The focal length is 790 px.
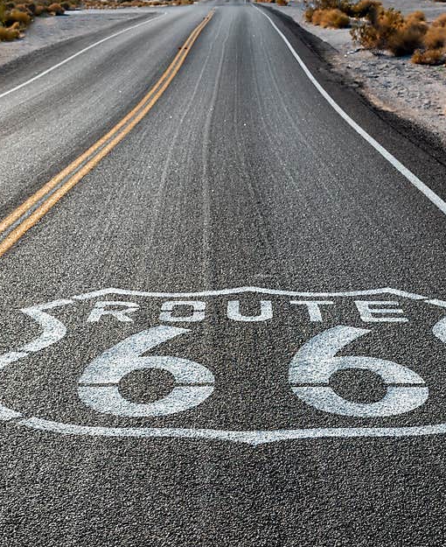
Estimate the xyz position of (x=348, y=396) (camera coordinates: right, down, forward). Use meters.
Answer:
(0.66, 0.64, 4.14)

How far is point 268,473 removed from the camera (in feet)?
11.5

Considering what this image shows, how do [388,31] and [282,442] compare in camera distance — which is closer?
[282,442]

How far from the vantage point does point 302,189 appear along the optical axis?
28.8ft

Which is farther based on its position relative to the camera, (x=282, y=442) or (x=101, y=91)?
(x=101, y=91)

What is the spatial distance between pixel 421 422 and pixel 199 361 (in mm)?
1346

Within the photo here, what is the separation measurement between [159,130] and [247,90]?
550 centimetres

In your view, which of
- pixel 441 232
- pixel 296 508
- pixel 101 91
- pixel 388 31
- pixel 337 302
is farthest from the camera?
pixel 388 31

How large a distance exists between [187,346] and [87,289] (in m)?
1.35

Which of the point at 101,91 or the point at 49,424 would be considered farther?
the point at 101,91

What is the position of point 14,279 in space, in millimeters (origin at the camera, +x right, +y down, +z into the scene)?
(-1594, 45, 6081)

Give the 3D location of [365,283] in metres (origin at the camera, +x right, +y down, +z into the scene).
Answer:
(1.06, 0.07, 5.85)

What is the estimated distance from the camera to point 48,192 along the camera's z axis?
8.87 meters

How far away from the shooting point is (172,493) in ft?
11.1

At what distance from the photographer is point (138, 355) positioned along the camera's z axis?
468 cm

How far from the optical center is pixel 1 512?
10.8 feet

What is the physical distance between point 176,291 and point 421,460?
8.59 ft

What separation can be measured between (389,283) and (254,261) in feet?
3.76

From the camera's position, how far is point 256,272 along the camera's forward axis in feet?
20.1

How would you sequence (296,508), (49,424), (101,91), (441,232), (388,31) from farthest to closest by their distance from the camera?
(388,31)
(101,91)
(441,232)
(49,424)
(296,508)

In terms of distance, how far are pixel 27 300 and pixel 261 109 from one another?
33.4 ft

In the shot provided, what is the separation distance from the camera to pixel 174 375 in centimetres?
443

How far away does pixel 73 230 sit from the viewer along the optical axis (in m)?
7.33
